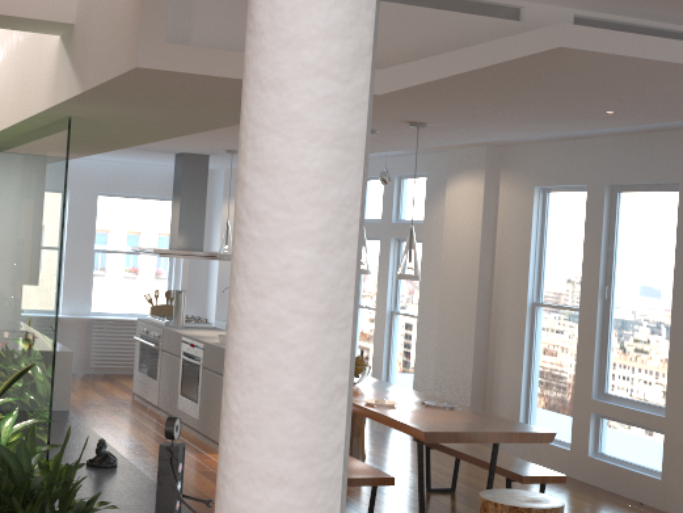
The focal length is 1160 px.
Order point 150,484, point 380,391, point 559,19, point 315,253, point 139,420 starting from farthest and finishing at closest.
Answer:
1. point 139,420
2. point 380,391
3. point 150,484
4. point 559,19
5. point 315,253

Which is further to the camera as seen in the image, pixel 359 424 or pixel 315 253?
pixel 359 424

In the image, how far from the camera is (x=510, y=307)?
34.0 ft

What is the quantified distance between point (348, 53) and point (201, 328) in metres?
10.4

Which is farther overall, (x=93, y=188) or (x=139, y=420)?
(x=93, y=188)

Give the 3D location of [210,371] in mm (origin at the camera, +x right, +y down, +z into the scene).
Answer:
(-1095, 962, 9664)

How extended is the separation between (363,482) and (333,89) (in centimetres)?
612

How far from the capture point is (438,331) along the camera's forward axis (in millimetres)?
11252

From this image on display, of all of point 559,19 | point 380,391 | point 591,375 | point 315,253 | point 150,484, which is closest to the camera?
point 315,253

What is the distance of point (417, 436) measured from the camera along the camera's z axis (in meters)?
6.76

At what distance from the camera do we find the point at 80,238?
44.5 ft

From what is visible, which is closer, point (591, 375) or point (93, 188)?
point (591, 375)

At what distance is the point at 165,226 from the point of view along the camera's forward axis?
14.1 meters

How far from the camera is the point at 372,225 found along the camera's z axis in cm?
1297

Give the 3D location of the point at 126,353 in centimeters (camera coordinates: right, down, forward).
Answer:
(-258, 117, 1385)

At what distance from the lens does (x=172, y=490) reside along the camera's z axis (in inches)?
198

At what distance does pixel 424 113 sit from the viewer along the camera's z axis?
6.82 m

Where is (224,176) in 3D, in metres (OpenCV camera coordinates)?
(-1.38, -0.95, 13.71)

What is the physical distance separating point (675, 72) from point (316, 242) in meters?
4.29

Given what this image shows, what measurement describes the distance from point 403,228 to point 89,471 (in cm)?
638

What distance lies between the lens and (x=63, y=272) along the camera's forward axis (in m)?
13.5

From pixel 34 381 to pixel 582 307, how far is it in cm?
492

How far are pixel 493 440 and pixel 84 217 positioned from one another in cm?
794
